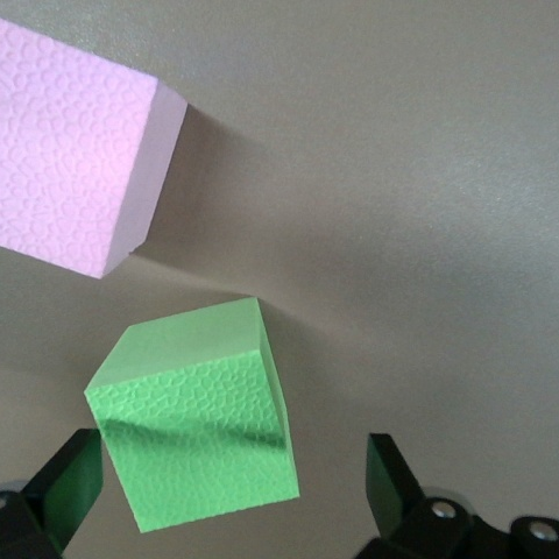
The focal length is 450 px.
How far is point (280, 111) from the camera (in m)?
0.183
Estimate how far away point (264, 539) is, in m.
0.240
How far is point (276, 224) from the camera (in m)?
0.195
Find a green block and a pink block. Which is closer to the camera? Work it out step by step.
Green block: at (185, 396), depth ≈ 14.8 cm
Pink block: at (43, 146), depth ≈ 12.4 cm
Compare the depths: 12.4 < 14.8
Answer: pink block
